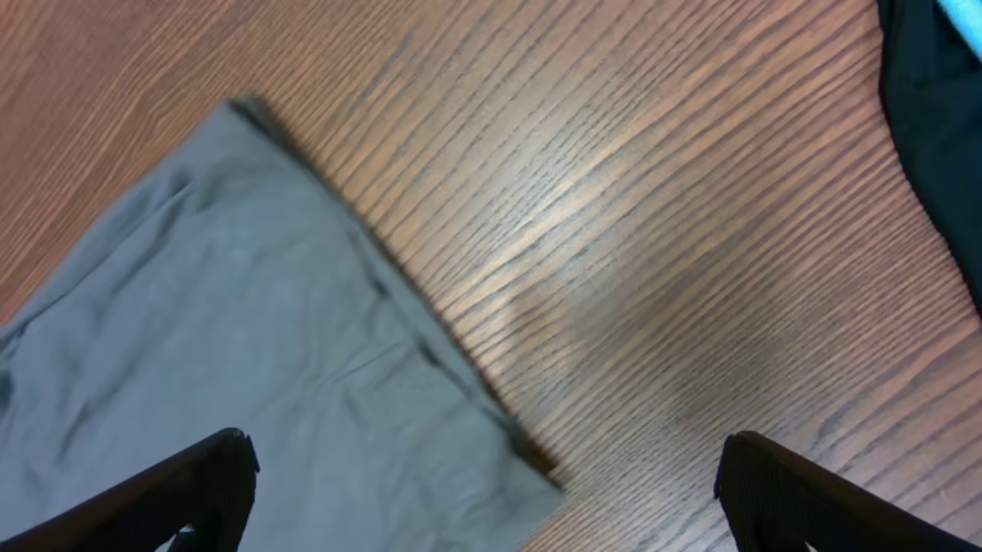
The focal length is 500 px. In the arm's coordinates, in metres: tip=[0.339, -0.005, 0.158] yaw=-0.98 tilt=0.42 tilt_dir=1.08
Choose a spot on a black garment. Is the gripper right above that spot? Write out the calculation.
Black garment: at (932, 68)
Where the gripper would land: (554, 323)
Offset right in the image ≈ 0.159 m
Offset up in the image ≈ 0.116 m
Image right, in the arm's axes = (cos(yaw), sin(yaw)) = (cos(-0.98), sin(-0.98)) = (0.557, -0.830)
Image up, in the arm's axes = (-sin(yaw), cos(yaw)) = (0.830, 0.557)
Move = offset right × image right + offset up × image up = 0.159 × (0.557, -0.830) + 0.116 × (0.830, 0.557) = (0.185, -0.067) m
New position = tip + move = (0.339, -0.005) + (0.185, -0.067) = (0.524, -0.072) m
Length of the move = √(0.185² + (-0.067)²) = 0.197 m
Lined up (within 0.02 m)? 0.197 ≥ 0.02, so no
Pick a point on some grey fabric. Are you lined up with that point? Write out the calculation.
Grey fabric: at (226, 313)
Where the gripper would land: (554, 323)
Offset right in the image ≈ -0.200 m
Offset up in the image ≈ -0.002 m
Image right, in the arm's axes = (cos(yaw), sin(yaw)) = (cos(-0.98), sin(-0.98)) = (0.557, -0.830)
Image up, in the arm's axes = (-sin(yaw), cos(yaw)) = (0.830, 0.557)
Move = offset right × image right + offset up × image up = -0.200 × (0.557, -0.830) + (-0.002) × (0.830, 0.557) = (-0.113, 0.165) m
New position = tip + move = (0.339, -0.005) + (-0.113, 0.165) = (0.226, 0.160) m
Length of the move = √((-0.113)² + 0.165²) = 0.200 m
Lined up (within 0.02 m)? 0.200 ≥ 0.02, so no
